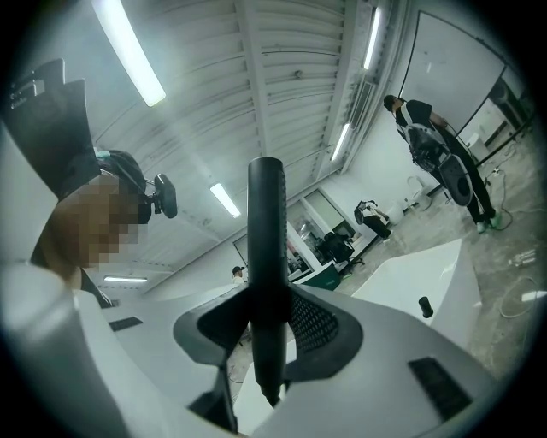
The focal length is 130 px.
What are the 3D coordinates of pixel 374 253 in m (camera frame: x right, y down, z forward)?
(2.479, 0.789, 2.578)

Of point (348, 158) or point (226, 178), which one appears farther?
point (348, 158)

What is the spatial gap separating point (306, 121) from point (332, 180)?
104.17 inches

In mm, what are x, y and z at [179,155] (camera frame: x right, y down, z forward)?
(-1175, -840, 1346)

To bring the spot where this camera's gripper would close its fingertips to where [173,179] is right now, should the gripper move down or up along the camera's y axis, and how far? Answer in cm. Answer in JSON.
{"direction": "up", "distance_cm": 64.7}

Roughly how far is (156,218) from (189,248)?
1570 millimetres

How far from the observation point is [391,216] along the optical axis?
2870 millimetres

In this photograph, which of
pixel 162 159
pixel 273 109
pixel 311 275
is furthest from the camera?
pixel 311 275

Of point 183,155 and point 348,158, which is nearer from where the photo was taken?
point 183,155

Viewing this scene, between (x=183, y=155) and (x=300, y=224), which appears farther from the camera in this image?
(x=300, y=224)

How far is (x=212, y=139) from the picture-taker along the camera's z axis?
1457 millimetres

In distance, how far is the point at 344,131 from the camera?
2.313 meters

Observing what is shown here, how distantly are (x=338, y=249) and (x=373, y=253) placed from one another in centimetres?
88.9

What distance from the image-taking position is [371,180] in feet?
11.508

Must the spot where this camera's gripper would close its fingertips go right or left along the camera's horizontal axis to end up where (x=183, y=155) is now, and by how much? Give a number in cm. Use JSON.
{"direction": "left", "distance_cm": 113.5}

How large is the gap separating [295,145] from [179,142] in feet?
6.973

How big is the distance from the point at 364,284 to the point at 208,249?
364.5cm

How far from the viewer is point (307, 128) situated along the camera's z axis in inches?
87.63

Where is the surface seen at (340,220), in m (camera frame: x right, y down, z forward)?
(2.198, -0.018, 3.840)

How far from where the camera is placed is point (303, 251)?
3.509 metres

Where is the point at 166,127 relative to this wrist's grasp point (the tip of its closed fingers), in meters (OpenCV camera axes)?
(-1.148, -1.072, 0.885)

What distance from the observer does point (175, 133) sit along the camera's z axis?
1.107 m

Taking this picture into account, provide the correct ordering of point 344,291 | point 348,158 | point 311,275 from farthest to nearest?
point 348,158
point 311,275
point 344,291

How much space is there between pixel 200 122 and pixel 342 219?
166.37 inches

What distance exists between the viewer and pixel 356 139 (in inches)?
113.11

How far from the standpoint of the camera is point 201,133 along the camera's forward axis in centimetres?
130.0

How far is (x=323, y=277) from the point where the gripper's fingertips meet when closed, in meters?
3.036
